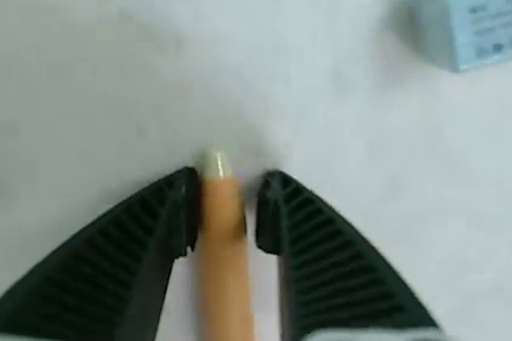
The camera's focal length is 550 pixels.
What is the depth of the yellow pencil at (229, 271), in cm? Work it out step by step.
Actual size ≈ 1.3 cm
Opposite edges: (197, 275), (249, 270)
Apparent size = √((249 − 197)² + (275 − 270)²) = 52 px
Distance from the camera = focal length × actual size / apparent size = 550 × 1.3 / 52 = 13.8 cm
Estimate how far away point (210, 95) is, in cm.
12.9
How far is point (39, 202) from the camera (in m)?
0.133
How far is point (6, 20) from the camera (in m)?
0.124
